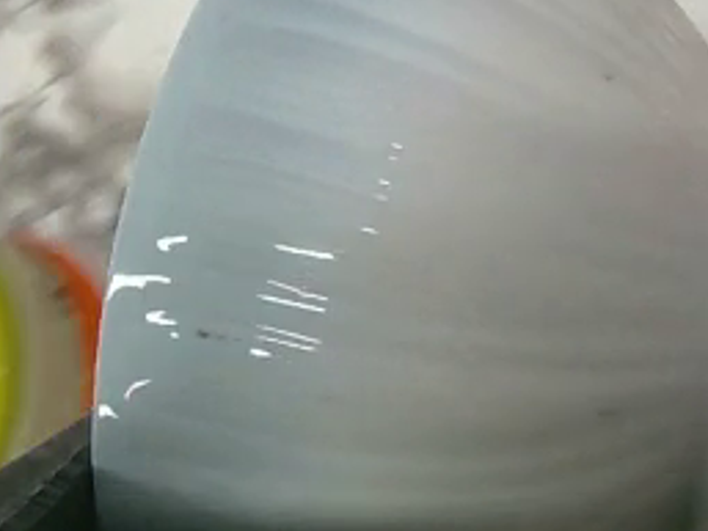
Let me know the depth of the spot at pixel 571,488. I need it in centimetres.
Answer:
About 11.0 centimeters.
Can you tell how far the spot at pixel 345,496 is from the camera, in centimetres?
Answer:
The depth is 10.4 centimeters.
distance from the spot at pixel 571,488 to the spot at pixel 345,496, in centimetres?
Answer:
Roughly 2.4 centimeters.
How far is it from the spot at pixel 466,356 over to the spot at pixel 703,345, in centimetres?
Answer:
Close to 3.0 centimeters.
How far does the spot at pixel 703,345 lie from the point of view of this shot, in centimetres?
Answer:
It's about 11.7 centimeters away.
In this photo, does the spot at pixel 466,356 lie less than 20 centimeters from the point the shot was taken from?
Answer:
Yep
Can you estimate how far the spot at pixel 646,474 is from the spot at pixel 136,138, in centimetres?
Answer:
Roughly 41.7 centimeters in a straight line.
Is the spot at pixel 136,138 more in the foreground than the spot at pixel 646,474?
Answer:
Nope
